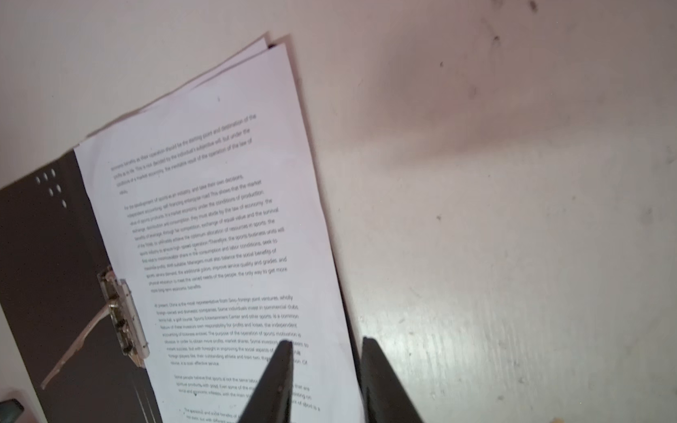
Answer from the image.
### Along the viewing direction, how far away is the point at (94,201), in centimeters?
24.0 cm

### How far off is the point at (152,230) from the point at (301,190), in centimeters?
14.6 cm

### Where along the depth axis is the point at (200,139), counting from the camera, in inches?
7.4 in

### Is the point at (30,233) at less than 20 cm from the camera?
No

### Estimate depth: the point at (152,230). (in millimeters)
224 mm

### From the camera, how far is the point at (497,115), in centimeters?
13.2 cm

